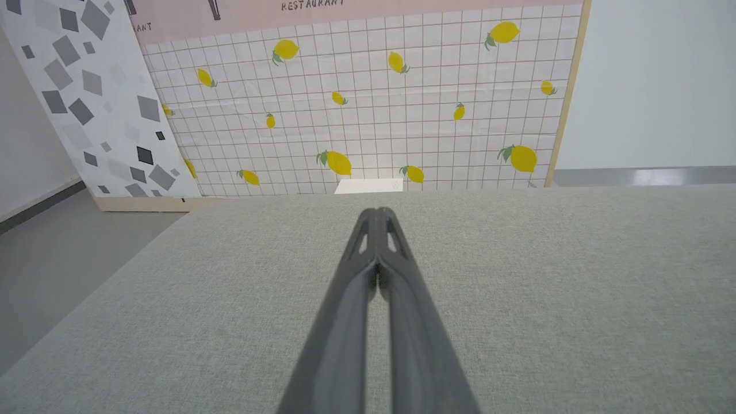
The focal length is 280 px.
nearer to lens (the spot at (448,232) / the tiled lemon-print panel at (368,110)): the spot at (448,232)
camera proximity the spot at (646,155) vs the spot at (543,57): the spot at (543,57)
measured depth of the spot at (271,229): 368 mm
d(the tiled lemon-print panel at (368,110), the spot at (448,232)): 655 mm
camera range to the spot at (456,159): 932 mm
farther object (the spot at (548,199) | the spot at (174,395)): the spot at (548,199)
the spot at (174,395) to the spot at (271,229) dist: 202 mm
